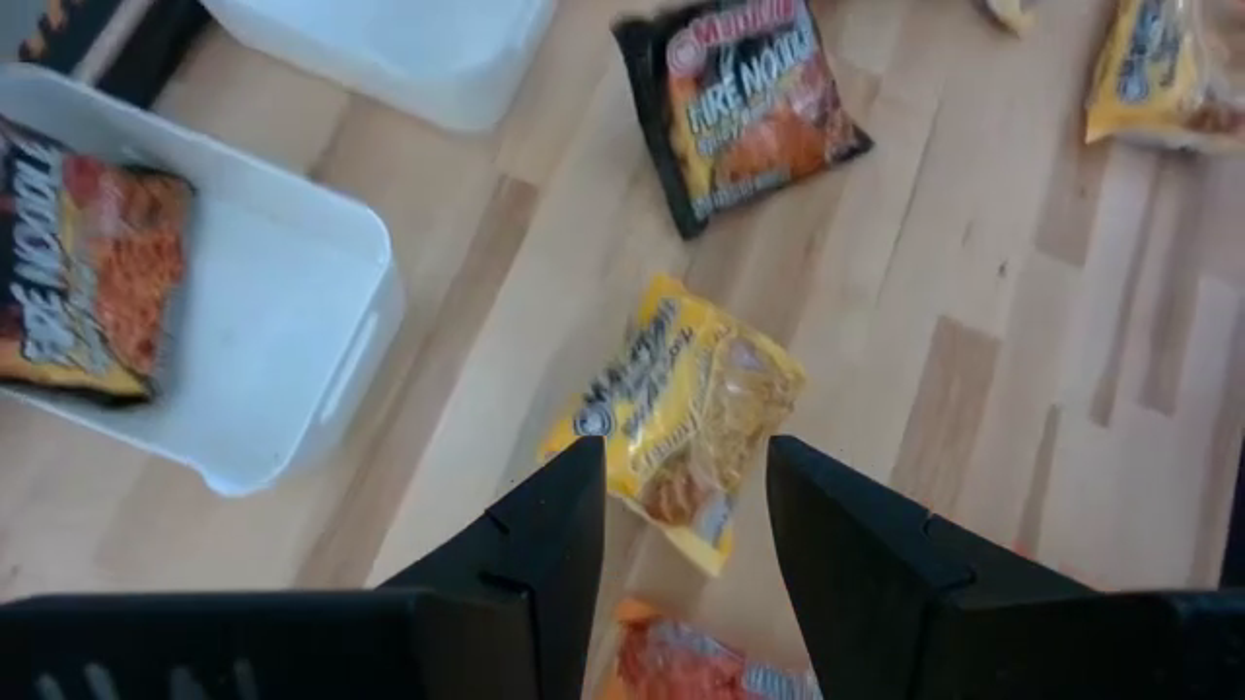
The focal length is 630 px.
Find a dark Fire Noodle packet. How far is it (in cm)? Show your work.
Position in the image: (744, 107)
Edge pixels: (644, 134), (825, 57)
Size in the image = sqrt((825 - 644)^2 + (134 - 57)^2) = 197 px
Physical size: about 12.4 cm
Depth = focal length * physical size / size in the image = 630 * 12.4 / 197 = 39.7 cm
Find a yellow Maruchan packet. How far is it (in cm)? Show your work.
Position in the image: (677, 419)
Edge pixels: (630, 507), (752, 328)
Size in the image = sqrt((752 - 630)^2 + (507 - 328)^2) = 217 px
Physical size: about 12.4 cm
Depth = focal length * physical size / size in the image = 630 * 12.4 / 217 = 36.0 cm
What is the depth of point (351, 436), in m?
0.350
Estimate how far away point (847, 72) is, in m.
0.439
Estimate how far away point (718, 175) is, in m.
0.378
